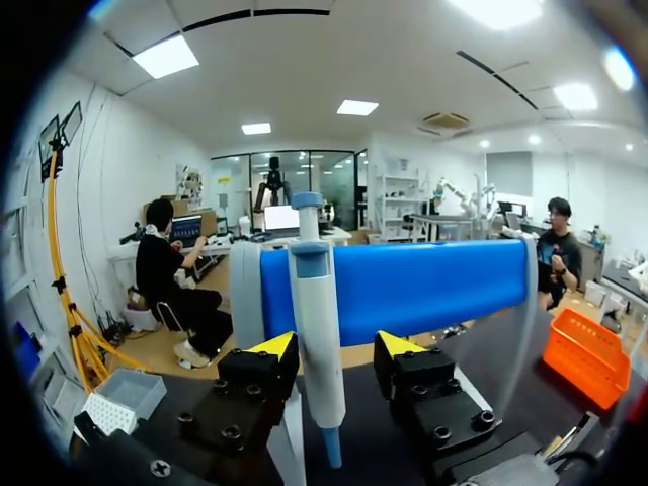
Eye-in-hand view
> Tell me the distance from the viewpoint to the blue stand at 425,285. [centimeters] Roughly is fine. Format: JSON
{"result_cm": 15}
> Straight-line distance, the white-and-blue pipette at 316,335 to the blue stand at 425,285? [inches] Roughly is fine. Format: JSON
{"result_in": 3}
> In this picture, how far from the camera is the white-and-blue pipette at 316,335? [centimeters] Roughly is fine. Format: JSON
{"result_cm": 11}
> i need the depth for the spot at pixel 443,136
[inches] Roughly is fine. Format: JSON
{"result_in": 154}
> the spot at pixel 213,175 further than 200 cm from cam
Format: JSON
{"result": true}
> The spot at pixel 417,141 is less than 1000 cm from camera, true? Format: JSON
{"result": true}
